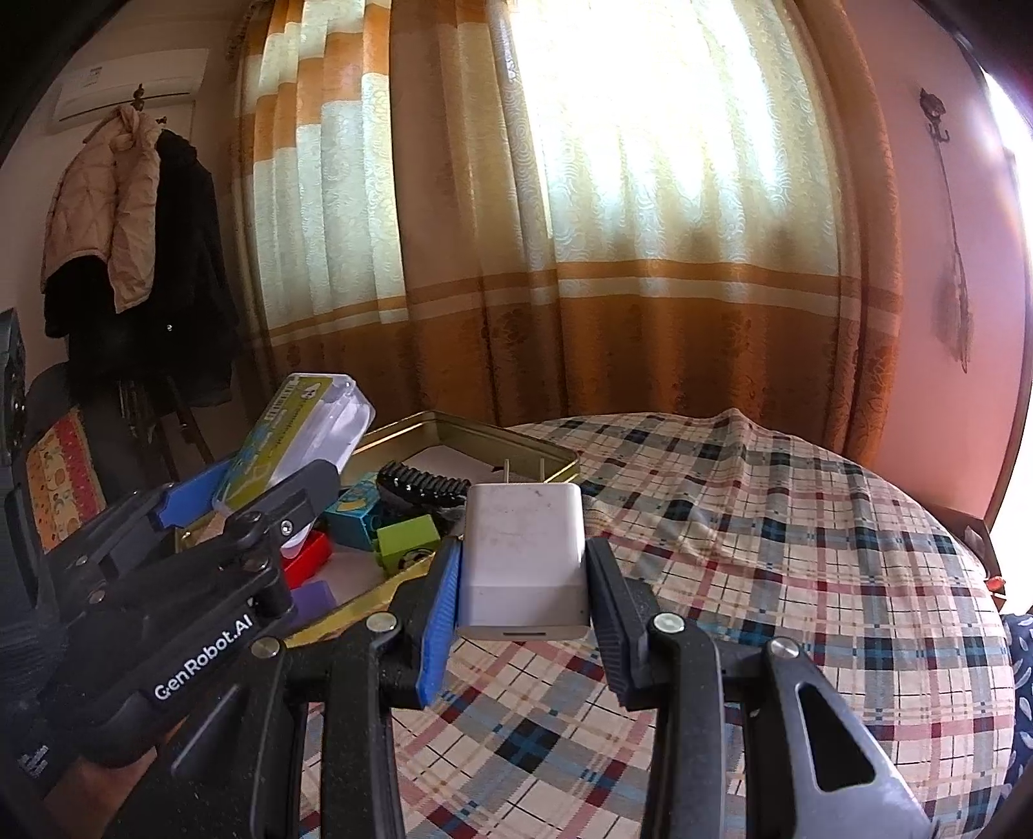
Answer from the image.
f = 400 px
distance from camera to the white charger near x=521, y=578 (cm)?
11 cm or so.
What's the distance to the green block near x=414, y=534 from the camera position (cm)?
About 24 cm.
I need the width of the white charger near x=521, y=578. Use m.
Close to 0.03 m.
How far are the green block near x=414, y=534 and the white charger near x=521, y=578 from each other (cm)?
The distance is about 15 cm.
